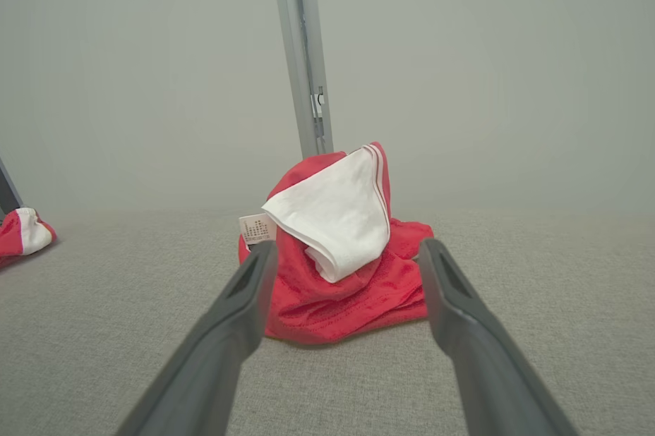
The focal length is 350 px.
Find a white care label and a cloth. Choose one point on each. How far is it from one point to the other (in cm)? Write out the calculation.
White care label: at (257, 225), depth ≈ 29.1 cm
Cloth: at (329, 209), depth ≈ 26.7 cm
Offset in the image plane ≈ 6.3 cm
Depth offset = 29.1 - 26.7 = 2.4 cm
Straight-line distance = sqrt(offset in the image plane^2 + depth offset^2) = sqrt(6.3^2 + 2.4^2) = 6.7 cm
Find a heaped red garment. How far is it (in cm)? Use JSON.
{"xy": [323, 312], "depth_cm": 24.5}
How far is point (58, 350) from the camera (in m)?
0.272
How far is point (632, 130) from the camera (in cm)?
60.9
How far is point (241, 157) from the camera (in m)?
0.827
